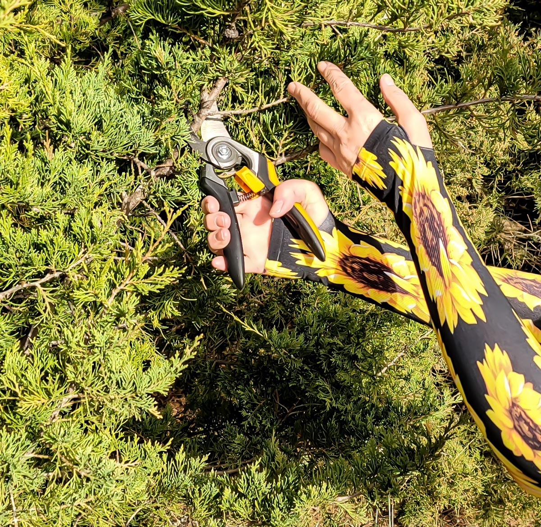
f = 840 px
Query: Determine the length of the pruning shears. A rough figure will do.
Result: about 20 cm
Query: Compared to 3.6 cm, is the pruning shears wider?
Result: yes
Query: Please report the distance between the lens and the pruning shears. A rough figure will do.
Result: about 93 cm
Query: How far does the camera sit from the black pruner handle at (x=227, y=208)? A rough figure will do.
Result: about 90 cm
